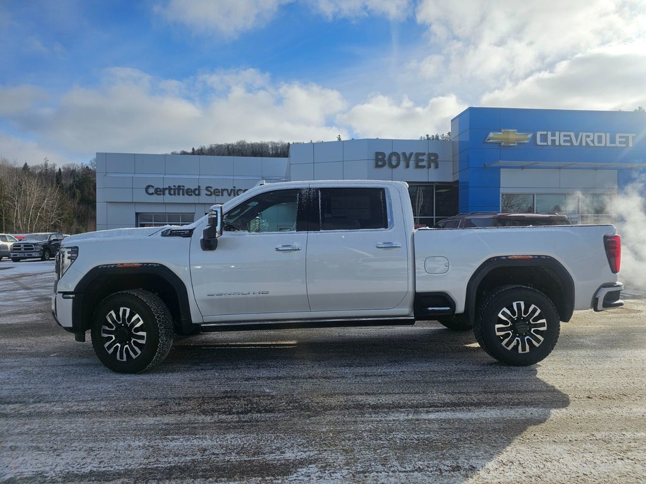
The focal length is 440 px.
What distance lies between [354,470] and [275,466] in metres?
0.53

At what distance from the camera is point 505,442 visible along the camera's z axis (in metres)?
3.23

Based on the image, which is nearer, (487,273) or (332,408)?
(332,408)

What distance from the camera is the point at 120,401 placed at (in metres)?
4.05

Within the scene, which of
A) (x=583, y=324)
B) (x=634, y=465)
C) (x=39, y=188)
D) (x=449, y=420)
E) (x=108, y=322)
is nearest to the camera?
(x=634, y=465)

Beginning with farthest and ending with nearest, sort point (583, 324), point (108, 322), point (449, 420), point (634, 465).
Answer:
point (583, 324)
point (108, 322)
point (449, 420)
point (634, 465)

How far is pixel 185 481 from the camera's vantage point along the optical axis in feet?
9.05

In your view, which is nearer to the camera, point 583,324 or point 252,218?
point 252,218

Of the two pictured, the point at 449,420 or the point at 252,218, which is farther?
the point at 252,218

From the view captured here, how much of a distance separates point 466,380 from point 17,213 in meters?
68.8

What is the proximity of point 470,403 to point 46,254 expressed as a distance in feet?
99.7

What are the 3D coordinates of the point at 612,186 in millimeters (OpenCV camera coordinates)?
(15321, -2951, 23031)

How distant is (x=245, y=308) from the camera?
15.6 feet

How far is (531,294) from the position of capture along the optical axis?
15.9ft

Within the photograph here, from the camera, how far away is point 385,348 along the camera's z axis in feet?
19.4

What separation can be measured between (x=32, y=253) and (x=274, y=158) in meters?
17.5

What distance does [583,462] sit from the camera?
9.68ft

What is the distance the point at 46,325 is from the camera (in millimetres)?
7594

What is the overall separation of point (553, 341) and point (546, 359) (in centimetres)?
65

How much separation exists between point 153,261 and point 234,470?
8.40 ft

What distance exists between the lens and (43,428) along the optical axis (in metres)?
3.52

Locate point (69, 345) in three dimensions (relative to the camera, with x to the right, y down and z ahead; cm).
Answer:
(-362, 147, 623)

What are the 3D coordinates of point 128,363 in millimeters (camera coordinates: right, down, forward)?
(-2106, 1314, 4715)
